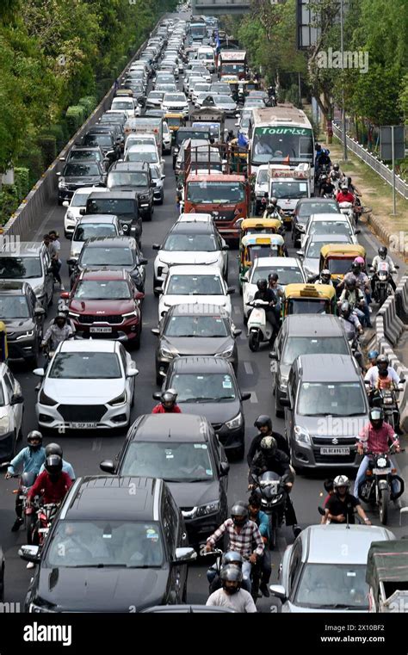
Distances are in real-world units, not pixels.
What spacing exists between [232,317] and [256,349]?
3.58 meters

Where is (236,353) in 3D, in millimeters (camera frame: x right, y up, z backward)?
(546, -437, -26266)

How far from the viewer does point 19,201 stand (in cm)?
4653

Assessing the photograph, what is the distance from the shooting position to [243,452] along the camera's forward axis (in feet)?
72.4

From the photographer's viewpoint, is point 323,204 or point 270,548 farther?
point 323,204

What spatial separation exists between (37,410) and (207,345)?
3927 mm

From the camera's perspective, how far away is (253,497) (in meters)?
16.3

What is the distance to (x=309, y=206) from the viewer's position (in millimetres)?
41750

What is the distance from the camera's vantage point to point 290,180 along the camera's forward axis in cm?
4428

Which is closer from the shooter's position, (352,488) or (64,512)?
(64,512)

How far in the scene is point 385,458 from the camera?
63.5 feet

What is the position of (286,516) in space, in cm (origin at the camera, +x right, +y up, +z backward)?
(95, -220, -1803)

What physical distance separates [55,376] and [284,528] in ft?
19.1

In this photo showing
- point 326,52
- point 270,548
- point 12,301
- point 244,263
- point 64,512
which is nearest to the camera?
point 64,512

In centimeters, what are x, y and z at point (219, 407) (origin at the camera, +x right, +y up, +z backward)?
(23, -114, -2217)

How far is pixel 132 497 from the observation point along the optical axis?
49.3ft

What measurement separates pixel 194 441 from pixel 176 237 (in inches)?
679

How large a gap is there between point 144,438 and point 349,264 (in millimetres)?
15276

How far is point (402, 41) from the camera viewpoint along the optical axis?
5759cm

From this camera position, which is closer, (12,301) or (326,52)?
(12,301)

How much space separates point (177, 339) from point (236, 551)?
36.5 feet

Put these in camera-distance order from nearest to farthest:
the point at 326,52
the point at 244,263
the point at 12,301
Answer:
the point at 12,301 < the point at 244,263 < the point at 326,52

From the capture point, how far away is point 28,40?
45.6m
